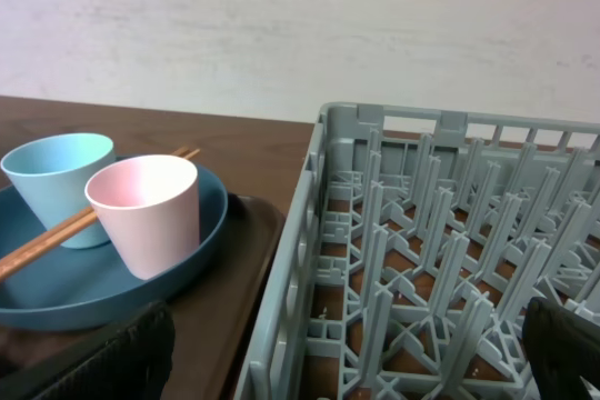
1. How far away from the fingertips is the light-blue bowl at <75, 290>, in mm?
282
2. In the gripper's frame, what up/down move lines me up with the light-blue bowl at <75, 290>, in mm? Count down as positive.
112
